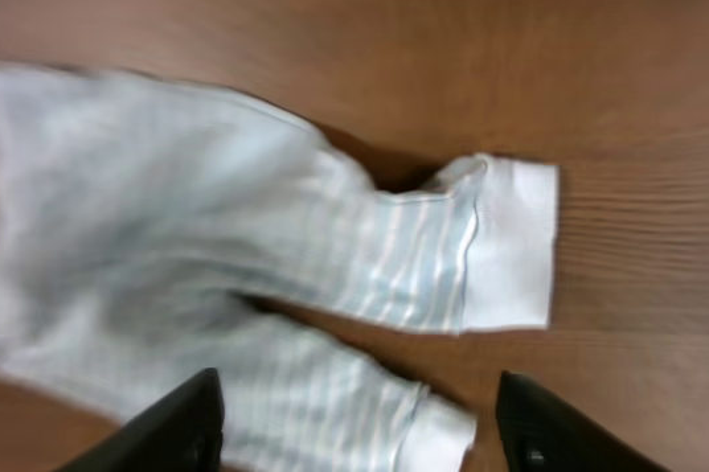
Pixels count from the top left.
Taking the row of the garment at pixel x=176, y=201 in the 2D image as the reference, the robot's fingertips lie below it.
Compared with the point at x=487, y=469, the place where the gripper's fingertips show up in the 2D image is higher.
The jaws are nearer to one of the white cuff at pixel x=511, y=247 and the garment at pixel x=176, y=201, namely the white cuff.
